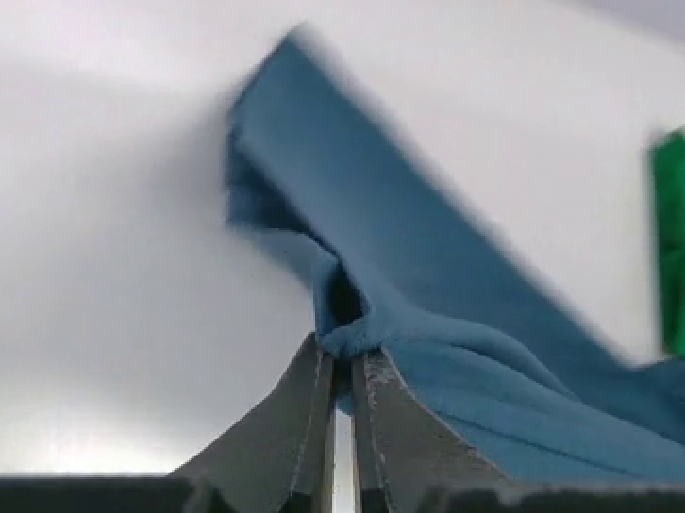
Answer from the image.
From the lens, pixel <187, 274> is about 453 mm away.
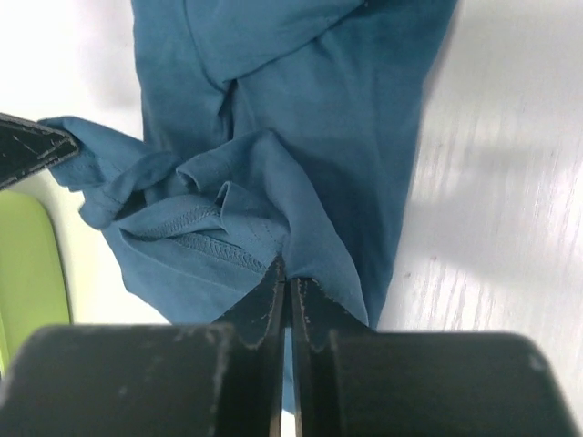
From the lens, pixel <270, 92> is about 198 mm away.
